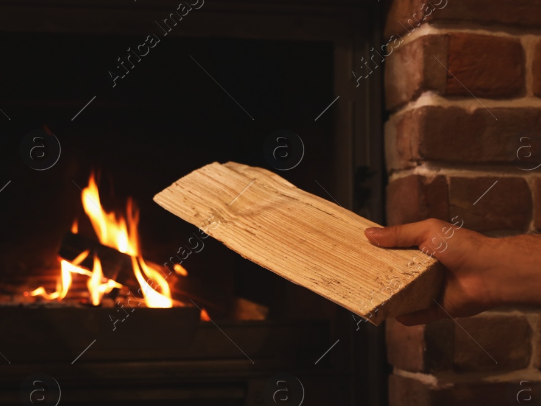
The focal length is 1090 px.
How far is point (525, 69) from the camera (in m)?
1.15
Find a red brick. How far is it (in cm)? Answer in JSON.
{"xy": [505, 136], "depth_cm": 114.9}
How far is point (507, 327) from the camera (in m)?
1.15
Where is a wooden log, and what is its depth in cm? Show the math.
Pixel: (303, 238)
Edge pixels: (179, 180), (432, 299)
Apparent size = √((432 − 179)² + (299 − 180)²) = 280 px
True size ≈ 24.8 cm
Distance = focal length × true size ÷ apparent size = 1090 × 24.8 ÷ 280 = 96.5 cm
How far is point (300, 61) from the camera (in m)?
1.26
